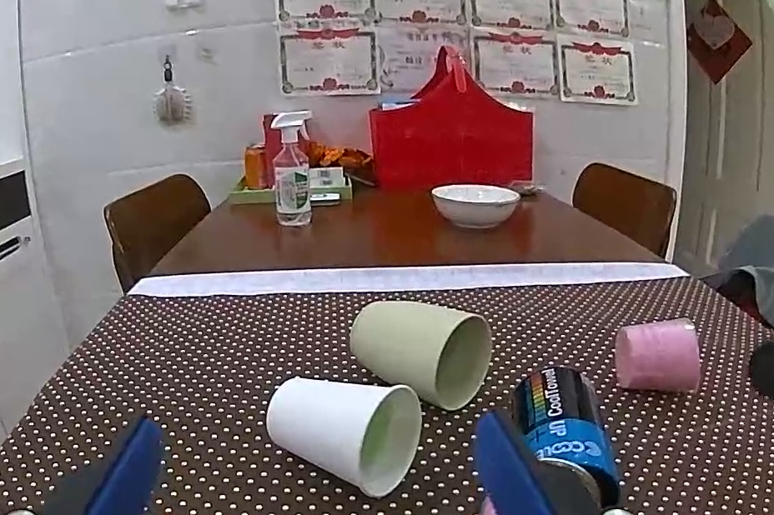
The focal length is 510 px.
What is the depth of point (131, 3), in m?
1.276
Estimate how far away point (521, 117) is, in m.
1.180
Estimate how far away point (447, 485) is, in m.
0.319
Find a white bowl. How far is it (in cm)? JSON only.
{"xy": [466, 204], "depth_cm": 87.4}
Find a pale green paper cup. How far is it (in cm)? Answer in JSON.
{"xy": [434, 351], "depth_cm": 36.8}
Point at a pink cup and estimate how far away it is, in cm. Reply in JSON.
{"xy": [655, 354], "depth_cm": 36.2}
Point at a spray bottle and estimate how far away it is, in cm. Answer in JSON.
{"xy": [290, 166], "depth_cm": 95.2}
